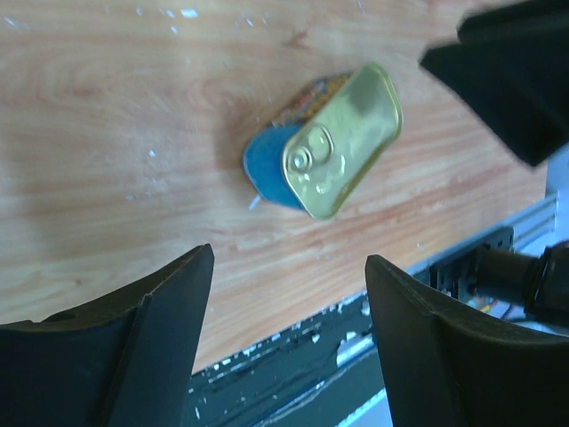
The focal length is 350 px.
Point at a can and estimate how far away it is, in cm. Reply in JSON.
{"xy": [305, 164], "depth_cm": 18.8}
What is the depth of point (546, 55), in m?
0.145
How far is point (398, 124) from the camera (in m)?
0.229
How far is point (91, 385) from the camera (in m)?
0.062
